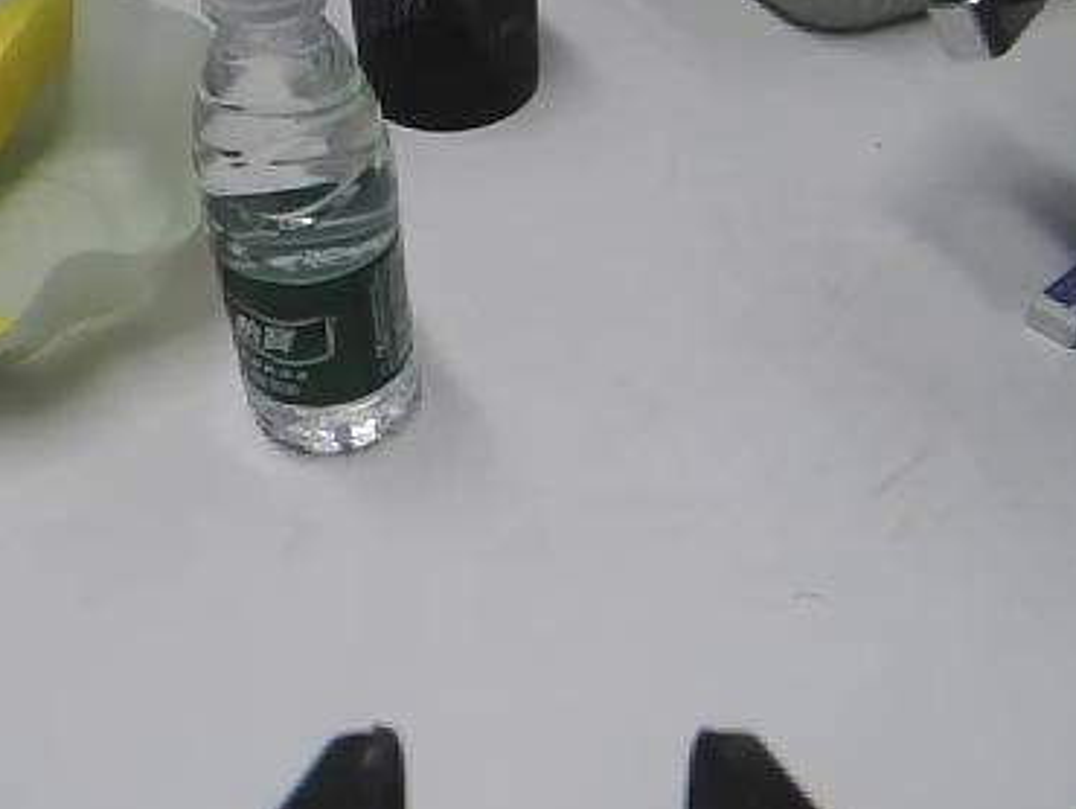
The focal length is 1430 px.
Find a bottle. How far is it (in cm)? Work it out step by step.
Pixel: (292, 152)
Edge pixels: (205, 199), (391, 163)
Apparent size = √((391 - 205)² + (199 - 163)²) = 189 px
Physical size ≈ 5.4 cm
Depth = focal length · physical size / apparent size = 1430 · 5.4 / 189 = 40.9 cm
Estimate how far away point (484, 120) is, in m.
0.604
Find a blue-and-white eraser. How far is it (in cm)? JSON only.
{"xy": [1074, 307], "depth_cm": 50.3}
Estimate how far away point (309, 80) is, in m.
0.393
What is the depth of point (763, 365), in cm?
50.4
